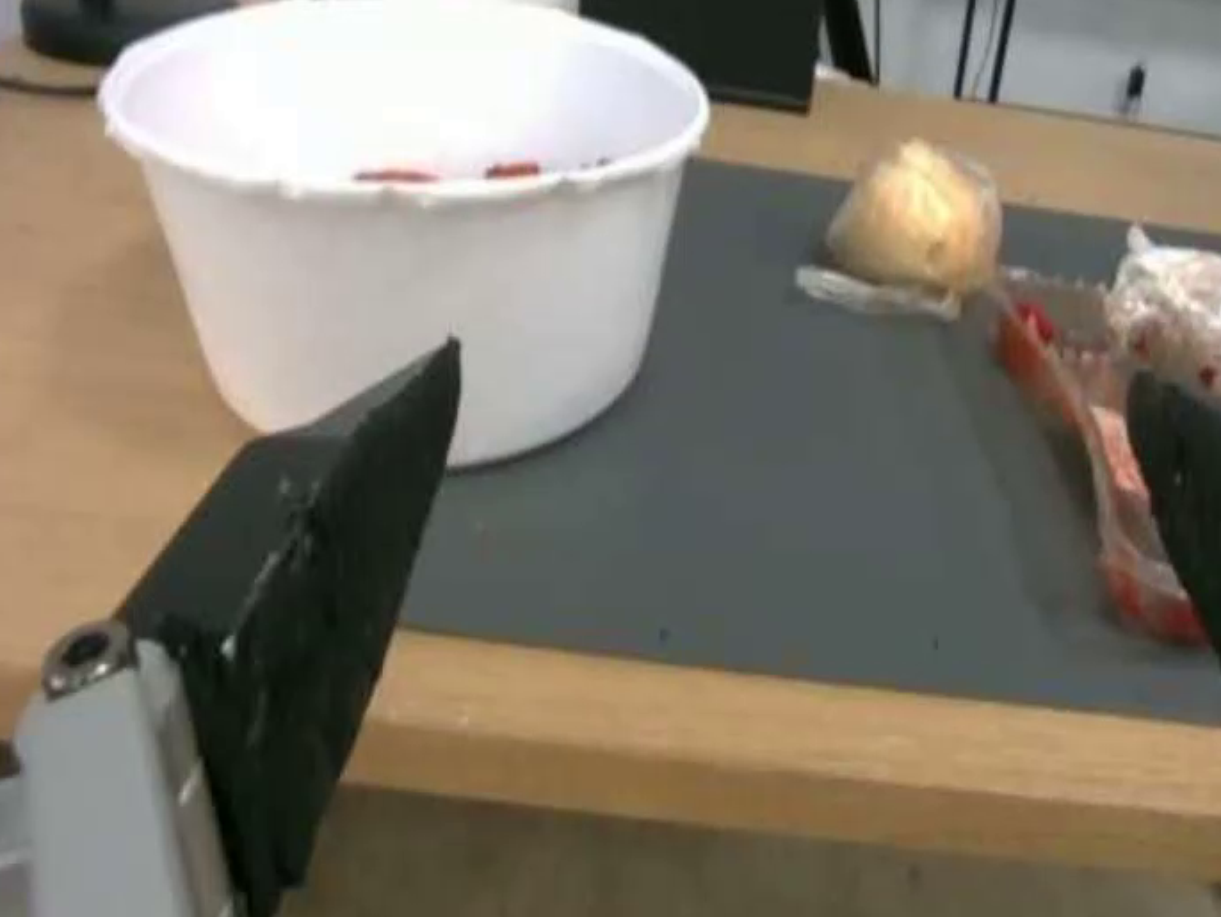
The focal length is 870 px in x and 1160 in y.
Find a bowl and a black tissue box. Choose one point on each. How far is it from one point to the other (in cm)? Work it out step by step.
Bowl: at (289, 123), depth ≈ 40.8 cm
Black tissue box: at (734, 8), depth ≈ 69.9 cm
Difference in the image plane ≈ 25.4 cm
Depth difference = 69.9 − 40.8 = 29.1 cm
Distance = √(difference in the image plane² + depth difference²) = √(25.4² + 29.1²) = 38.6 cm
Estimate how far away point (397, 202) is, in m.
0.266
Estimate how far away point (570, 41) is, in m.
0.442
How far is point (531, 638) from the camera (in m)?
0.278
